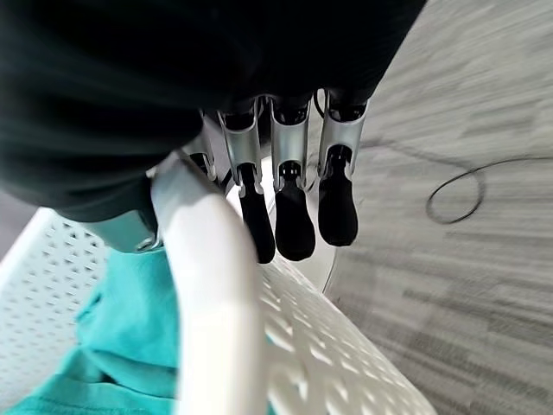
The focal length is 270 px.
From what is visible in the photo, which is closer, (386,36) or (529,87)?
(386,36)

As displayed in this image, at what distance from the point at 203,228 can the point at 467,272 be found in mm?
765

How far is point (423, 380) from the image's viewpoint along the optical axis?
1.965 feet

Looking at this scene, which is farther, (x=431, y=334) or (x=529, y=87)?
(x=529, y=87)

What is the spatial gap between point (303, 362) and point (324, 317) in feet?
0.169

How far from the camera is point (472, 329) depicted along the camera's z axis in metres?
0.582

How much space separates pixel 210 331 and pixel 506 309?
0.732 meters

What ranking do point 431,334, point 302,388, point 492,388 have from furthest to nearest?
point 431,334 → point 492,388 → point 302,388

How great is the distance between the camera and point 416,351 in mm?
639

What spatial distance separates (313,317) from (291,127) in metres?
0.092

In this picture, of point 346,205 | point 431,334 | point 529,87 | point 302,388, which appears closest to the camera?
point 302,388

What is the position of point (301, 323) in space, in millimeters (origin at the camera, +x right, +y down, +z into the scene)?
(17, 46, 121)

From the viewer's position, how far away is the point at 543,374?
472 mm

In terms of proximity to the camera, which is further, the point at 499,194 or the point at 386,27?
the point at 499,194

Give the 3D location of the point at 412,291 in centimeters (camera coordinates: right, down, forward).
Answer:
(38.7, 18.4, 71.0)

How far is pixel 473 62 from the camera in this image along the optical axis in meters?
0.929

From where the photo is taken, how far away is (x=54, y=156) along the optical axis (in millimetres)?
58

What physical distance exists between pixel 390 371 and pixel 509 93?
40.03 inches

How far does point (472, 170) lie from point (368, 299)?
46.0 cm

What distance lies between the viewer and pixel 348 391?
0.350 ft

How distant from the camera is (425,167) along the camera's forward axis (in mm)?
862

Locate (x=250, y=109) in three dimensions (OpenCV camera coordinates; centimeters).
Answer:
(-0.6, -4.6, 11.2)

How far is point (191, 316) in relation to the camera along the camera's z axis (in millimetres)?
63
